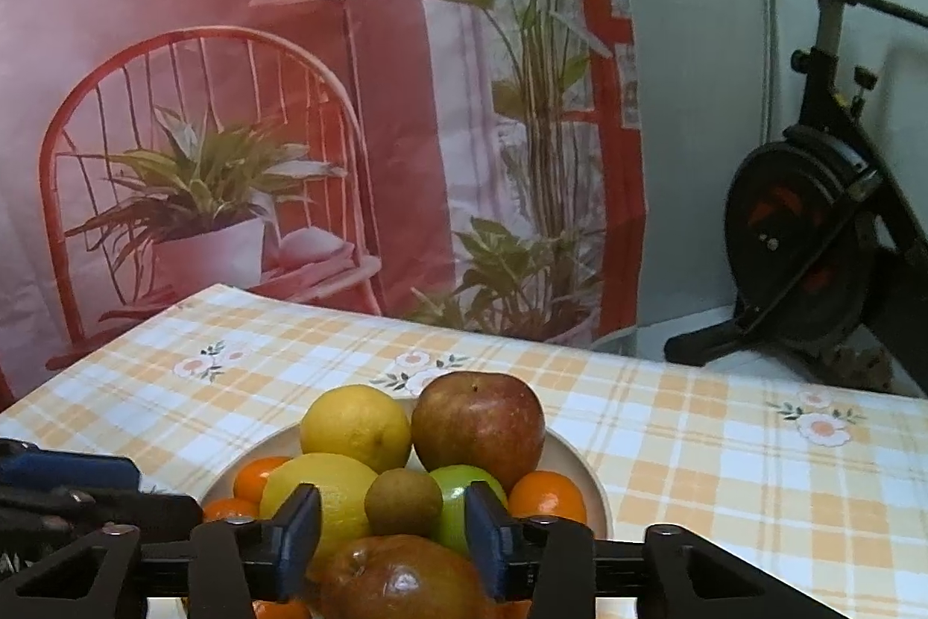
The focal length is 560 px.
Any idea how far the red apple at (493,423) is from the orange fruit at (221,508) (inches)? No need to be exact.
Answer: 5
